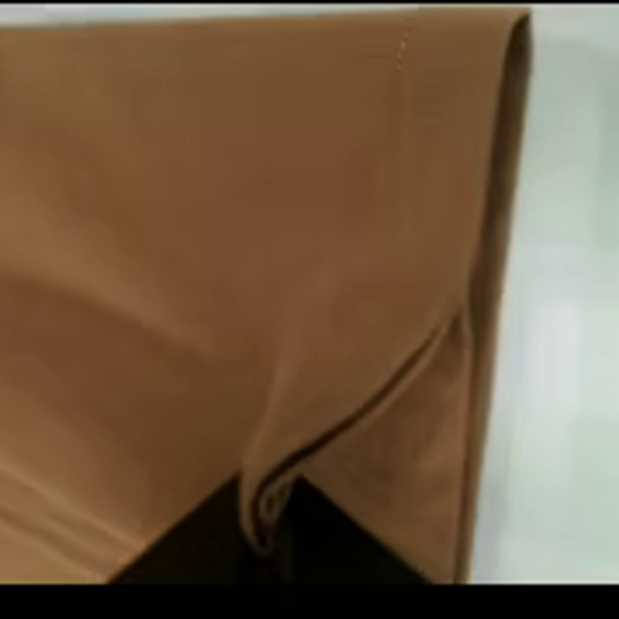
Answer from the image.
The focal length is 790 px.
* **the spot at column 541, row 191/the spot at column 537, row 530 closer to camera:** the spot at column 541, row 191
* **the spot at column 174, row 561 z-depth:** 135 mm
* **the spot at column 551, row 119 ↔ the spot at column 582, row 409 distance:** 70 mm
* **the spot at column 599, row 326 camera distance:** 187 mm
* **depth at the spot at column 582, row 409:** 197 mm
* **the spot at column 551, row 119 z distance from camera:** 175 mm
